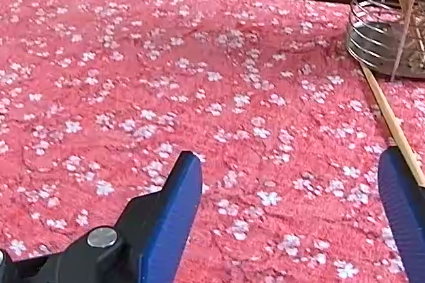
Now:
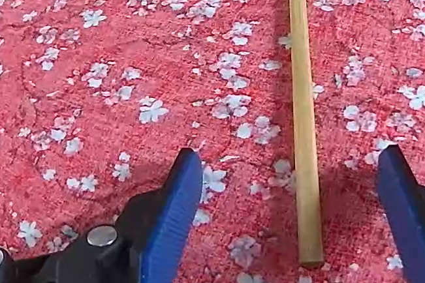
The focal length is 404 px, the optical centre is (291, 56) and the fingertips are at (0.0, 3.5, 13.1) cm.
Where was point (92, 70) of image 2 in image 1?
[69, 159]
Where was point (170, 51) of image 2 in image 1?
[120, 155]
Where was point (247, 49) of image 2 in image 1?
[167, 160]
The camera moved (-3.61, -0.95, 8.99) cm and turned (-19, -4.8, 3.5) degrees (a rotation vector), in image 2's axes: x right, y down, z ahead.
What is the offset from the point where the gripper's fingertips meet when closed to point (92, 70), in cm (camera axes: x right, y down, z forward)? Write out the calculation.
Match in image 1: (69, 159)
Lens distortion: too large to triangulate
Estimated depth ≈ 14.7 cm
Right of the camera ≈ -7.9 cm
Down from the camera ≈ 0.6 cm
From the fingertips = (right, down, depth) - fingertips = (-7.9, 0.6, 14.7) - (0.0, 3.5, 13.1) = (-7.9, -2.9, 1.6) cm
Between the fingers? no
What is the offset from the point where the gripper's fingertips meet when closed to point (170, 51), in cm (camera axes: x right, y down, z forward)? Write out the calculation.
Match in image 1: (120, 155)
Lens distortion: too large to triangulate
Estimated depth ≈ 15.2 cm
Right of the camera = (x - centre x) × depth / focal length = (170 - 291) × 15.2 / 404 = -4.6 cm
Down from the camera = (y - centre y) × depth / focal length = (51 - 56) × 15.2 / 404 = -0.2 cm
From the fingertips = (right, down, depth) - fingertips = (-4.6, -0.2, 15.2) - (0.0, 3.5, 13.1) = (-4.6, -3.7, 2.1) cm
Between the fingers? no
